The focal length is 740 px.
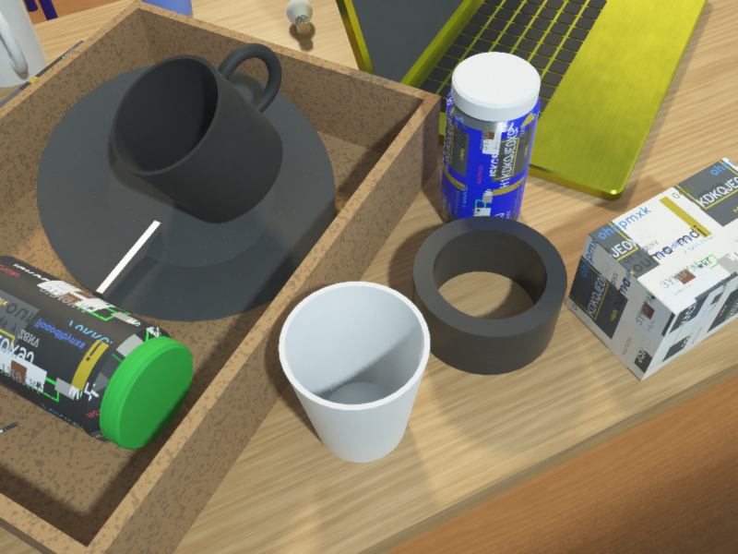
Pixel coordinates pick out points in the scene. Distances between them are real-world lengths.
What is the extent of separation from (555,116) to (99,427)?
1.458 ft

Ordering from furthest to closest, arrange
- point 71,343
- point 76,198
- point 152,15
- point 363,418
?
point 152,15
point 76,198
point 71,343
point 363,418

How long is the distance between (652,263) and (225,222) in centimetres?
31.1

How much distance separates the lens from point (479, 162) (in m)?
0.511

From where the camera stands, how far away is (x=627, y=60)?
0.688 metres

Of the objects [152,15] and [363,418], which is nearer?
[363,418]

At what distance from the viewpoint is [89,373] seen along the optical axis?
0.427 metres

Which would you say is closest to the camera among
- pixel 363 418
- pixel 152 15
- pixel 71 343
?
pixel 363 418

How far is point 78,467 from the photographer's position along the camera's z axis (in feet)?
1.543

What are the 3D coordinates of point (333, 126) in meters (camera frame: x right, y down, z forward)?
(-0.031, -0.130, 0.641)

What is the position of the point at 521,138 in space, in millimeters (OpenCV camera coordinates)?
(103, -93, 498)

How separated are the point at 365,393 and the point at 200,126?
9.72 inches

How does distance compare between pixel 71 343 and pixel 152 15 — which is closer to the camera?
pixel 71 343

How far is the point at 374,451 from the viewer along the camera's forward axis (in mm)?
454

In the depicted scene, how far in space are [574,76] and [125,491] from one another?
0.511 metres

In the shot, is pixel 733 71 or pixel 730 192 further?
pixel 733 71

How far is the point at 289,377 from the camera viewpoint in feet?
1.307

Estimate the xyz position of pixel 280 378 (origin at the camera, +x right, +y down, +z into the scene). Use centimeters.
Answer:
(-5.8, 6.7, 48.9)

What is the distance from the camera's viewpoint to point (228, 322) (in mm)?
534

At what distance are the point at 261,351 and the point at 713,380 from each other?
0.311 m

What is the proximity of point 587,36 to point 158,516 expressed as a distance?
1.887 feet

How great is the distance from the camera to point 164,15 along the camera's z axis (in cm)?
64.6

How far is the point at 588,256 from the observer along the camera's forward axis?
1.590 ft
